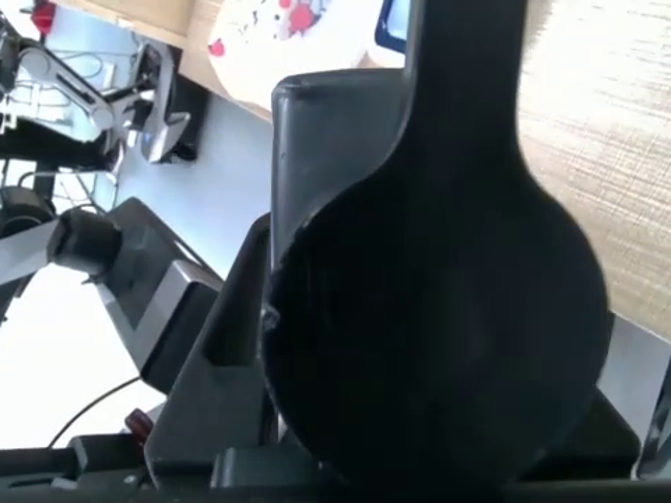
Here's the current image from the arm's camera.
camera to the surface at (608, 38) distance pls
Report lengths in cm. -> About 32.0cm.
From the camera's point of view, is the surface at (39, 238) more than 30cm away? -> yes
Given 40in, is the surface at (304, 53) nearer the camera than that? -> yes
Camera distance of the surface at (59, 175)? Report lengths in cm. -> Around 270.6cm.
